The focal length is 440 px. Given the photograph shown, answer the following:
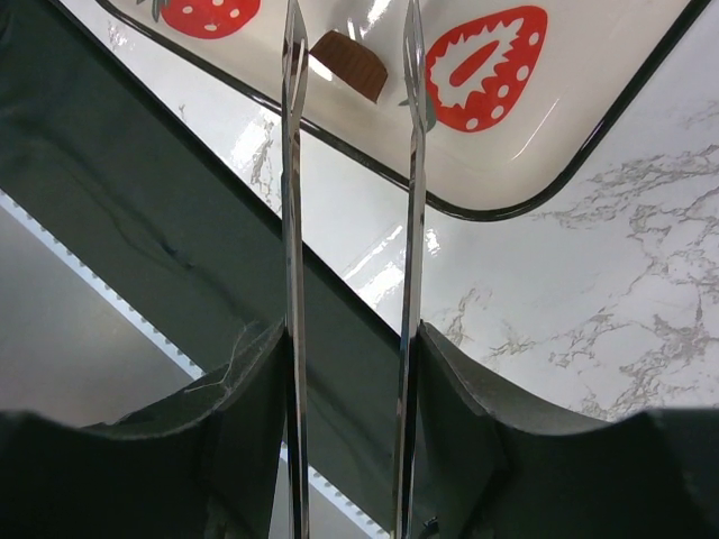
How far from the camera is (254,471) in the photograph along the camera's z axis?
0.093 m

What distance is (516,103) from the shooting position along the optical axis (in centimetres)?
20.0

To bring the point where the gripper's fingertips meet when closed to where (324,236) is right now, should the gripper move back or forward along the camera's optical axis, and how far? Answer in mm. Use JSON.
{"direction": "forward", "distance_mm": 100}

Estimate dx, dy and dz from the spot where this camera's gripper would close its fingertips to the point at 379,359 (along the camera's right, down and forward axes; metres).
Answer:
(0.015, 0.034, 0.120)

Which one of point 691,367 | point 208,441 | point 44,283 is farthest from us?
point 44,283

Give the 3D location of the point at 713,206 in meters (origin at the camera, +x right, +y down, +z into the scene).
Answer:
(0.165, -0.030, 0.202)

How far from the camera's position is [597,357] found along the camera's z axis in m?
0.242

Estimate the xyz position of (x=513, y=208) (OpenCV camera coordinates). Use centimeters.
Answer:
(7.2, -2.9, 20.3)

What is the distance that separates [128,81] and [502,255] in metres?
0.224

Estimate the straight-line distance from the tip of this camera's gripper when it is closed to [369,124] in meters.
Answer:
0.113

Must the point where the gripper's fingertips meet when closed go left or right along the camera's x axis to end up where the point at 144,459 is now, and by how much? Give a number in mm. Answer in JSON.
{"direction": "left", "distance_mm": 21}

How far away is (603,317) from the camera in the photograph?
0.762 feet

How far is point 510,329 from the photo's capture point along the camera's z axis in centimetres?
24.6

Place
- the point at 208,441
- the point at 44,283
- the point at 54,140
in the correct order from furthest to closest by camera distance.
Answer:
the point at 44,283, the point at 54,140, the point at 208,441

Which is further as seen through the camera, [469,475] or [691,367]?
[691,367]

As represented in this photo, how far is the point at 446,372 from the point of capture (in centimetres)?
9.8

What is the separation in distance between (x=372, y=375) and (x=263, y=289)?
0.282ft

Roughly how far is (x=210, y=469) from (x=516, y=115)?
0.194 m

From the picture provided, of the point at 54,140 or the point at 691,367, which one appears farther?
the point at 54,140

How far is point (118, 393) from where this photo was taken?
33.1 cm

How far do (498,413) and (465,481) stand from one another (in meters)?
0.017

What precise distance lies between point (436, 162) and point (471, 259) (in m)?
0.056

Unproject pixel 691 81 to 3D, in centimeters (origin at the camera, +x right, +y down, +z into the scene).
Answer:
(14.3, -8.1, 18.6)

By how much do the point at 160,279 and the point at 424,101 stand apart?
0.629 ft

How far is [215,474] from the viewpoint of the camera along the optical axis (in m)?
0.068

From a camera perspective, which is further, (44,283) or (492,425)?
(44,283)

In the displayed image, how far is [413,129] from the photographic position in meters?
0.212
